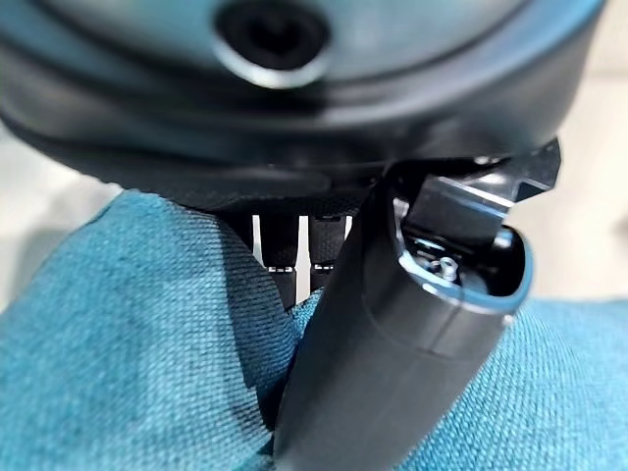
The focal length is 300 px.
(1) Tell me the distance between the point at (12, 305) and the point at (364, 375).
a: 2.9 cm
b: 5.6 cm
c: 1.6 cm
d: 10.5 cm
Solution: d: 10.5 cm
(2) Give the depth of the point at (225, 385) relative to the camera.
a: 1.6 cm
b: 0.8 cm
c: 3.5 cm
d: 7.5 cm
Solution: d: 7.5 cm
(3) Let me know the depth of the point at (43, 432).
a: 6.3 cm
b: 4.1 cm
c: 2.7 cm
d: 9.6 cm
Solution: a: 6.3 cm
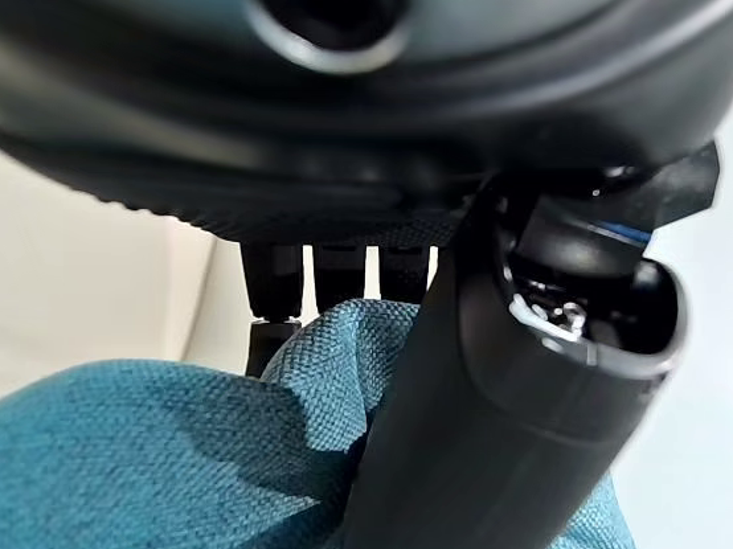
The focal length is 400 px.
(4) Tell me the distance between the point at (555, 532) and the point at (381, 376).
a: 13.5 cm
b: 6.4 cm
c: 9.3 cm
d: 4.4 cm
Solution: d: 4.4 cm
(5) Give the depth of the point at (319, 377) relative to the camera.
a: 13.0 cm
b: 8.4 cm
Solution: b: 8.4 cm
(6) Let me know the depth of the point at (548, 240).
a: 3.9 cm
b: 5.9 cm
Solution: b: 5.9 cm
